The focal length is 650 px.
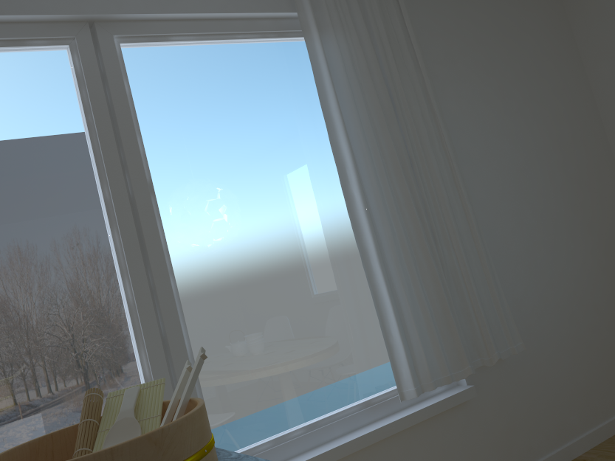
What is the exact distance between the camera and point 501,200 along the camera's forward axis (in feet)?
11.6

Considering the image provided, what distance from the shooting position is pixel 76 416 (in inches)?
92.5

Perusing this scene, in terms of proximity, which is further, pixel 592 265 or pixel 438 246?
pixel 592 265

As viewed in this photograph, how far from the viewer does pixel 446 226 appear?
126 inches

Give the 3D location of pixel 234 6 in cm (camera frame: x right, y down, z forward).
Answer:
(-33, -102, 291)

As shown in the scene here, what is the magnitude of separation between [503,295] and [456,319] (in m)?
0.39

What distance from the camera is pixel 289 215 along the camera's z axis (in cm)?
295

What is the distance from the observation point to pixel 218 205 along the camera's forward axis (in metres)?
2.78

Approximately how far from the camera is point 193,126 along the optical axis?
279 cm

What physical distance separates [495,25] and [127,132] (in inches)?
92.1

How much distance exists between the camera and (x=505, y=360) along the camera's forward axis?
3329 millimetres

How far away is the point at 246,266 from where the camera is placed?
9.19 feet

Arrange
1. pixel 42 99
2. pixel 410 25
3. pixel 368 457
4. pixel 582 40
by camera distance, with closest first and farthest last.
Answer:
pixel 42 99
pixel 368 457
pixel 410 25
pixel 582 40

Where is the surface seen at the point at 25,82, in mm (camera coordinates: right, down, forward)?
(-1087, -571, 2465)

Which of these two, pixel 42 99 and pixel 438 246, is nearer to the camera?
pixel 42 99

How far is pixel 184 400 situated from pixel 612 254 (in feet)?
11.3

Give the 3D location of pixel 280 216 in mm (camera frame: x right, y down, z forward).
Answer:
(-120, -64, 2933)

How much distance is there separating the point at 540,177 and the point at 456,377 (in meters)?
1.39

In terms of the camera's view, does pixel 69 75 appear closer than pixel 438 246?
Yes

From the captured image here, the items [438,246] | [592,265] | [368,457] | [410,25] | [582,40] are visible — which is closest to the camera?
[368,457]

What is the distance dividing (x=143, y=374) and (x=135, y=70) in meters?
1.24

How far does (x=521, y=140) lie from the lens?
3724mm

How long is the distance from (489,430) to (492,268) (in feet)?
2.52
